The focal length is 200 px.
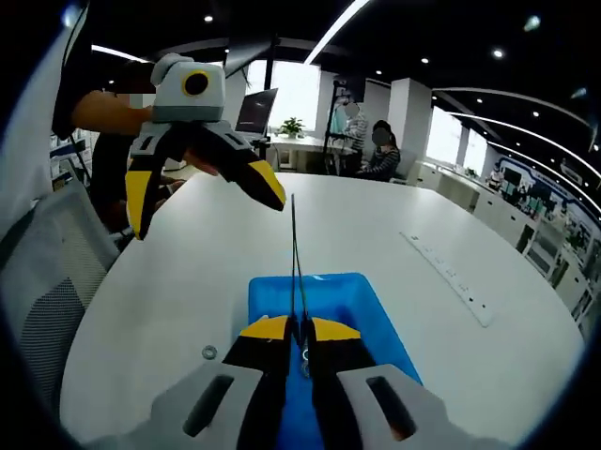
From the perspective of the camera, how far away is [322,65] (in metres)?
3.31

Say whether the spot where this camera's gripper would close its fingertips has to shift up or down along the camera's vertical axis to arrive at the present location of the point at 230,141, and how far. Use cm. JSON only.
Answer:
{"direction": "up", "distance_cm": 14.3}

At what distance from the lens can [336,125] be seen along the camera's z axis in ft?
5.79

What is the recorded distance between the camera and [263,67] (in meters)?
3.18

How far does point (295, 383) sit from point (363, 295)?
4.42 inches

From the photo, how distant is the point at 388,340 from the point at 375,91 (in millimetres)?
5118

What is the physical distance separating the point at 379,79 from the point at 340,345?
5218 mm

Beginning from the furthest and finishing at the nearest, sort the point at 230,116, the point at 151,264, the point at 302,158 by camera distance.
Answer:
the point at 230,116
the point at 302,158
the point at 151,264

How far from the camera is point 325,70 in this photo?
133.12 inches

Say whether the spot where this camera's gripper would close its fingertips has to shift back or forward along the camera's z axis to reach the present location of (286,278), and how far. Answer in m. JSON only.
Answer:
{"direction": "forward", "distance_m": 0.064}

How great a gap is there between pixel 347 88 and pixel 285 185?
1576 millimetres

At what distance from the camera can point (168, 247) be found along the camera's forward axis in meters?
0.28

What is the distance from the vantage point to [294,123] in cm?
292.2

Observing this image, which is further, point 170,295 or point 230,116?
point 230,116

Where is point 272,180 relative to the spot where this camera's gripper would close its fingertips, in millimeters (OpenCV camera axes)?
(-27, -100, 27)

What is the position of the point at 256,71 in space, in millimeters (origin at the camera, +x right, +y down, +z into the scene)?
(-965, -3412, 3221)

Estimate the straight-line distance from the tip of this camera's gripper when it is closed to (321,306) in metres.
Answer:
0.09

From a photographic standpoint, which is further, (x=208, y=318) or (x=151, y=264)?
(x=151, y=264)

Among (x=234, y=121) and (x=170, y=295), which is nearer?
(x=170, y=295)

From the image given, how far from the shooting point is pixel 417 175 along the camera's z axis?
3150 mm

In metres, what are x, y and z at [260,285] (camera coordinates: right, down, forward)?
(-0.038, 0.053, 0.179)

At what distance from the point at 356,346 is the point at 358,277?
0.440 ft

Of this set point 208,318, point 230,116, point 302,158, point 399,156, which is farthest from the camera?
point 230,116

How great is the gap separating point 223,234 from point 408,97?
172.65 inches

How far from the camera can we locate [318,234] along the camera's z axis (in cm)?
37.2

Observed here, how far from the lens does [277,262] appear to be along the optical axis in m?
0.29

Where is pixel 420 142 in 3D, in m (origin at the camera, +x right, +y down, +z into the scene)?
(2.564, -1.864, 3.442)
